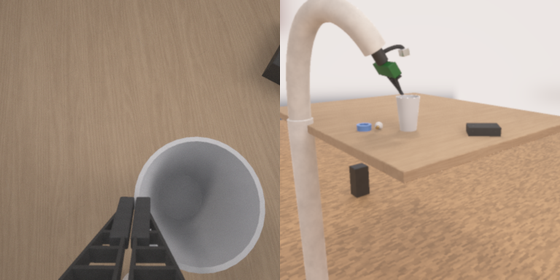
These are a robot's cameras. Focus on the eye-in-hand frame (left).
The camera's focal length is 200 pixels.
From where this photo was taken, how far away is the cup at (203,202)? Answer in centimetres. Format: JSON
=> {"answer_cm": 21.2}
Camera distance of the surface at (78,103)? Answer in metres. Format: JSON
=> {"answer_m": 0.271}
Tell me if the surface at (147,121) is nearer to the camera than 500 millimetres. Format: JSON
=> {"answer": true}
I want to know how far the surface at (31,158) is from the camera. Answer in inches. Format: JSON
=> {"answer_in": 10.1}
